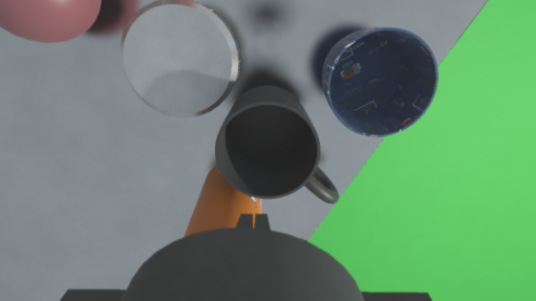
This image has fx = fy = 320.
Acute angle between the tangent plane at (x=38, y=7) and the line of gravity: 53°
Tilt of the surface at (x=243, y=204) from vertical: 0°
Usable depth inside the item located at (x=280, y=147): 6.2 centimetres
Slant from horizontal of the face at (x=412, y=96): 86°
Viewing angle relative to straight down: 23°
